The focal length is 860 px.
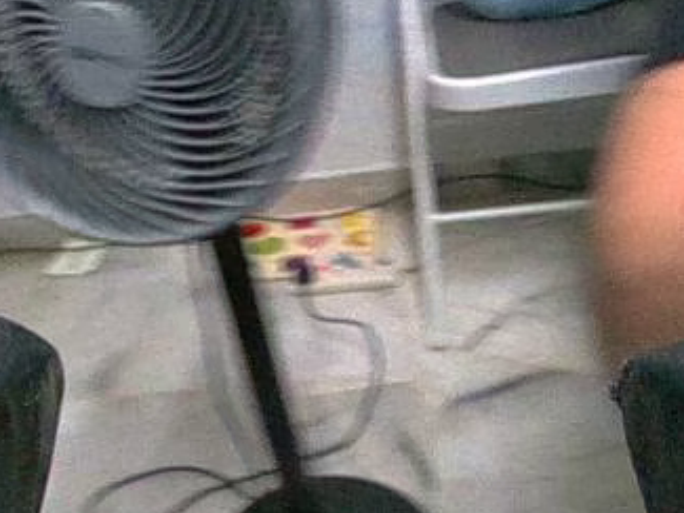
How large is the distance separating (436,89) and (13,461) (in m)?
1.004

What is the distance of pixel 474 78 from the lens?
1.038 meters

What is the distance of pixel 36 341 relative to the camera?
93 millimetres

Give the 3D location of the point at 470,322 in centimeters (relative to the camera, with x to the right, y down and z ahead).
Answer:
(18.5, 9.9, 127.4)

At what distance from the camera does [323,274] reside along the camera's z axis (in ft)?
4.678

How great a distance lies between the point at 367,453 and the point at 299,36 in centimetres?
71.9

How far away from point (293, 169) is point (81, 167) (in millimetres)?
138

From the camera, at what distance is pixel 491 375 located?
1178 mm

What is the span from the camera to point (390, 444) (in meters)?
1.099

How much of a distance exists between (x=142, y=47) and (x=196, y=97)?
4.1 centimetres

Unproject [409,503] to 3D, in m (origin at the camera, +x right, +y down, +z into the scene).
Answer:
(0.077, 0.289, 0.994)

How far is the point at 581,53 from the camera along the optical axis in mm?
1049

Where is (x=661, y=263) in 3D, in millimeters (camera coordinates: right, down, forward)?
(187, 5, 524)

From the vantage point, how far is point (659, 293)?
52.9 centimetres

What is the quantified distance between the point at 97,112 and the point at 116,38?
5.0 centimetres

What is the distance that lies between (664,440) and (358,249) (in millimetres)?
1376

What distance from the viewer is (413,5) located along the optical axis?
1236 millimetres

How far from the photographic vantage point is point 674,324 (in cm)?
53.2
